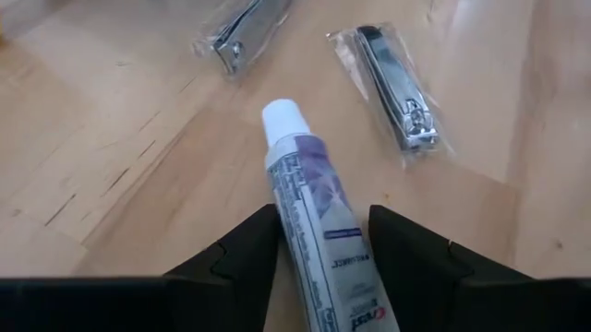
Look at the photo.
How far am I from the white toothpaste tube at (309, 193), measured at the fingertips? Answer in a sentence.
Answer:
From the end effector fingertips to the white toothpaste tube at (309, 193) it is 1.9 centimeters.
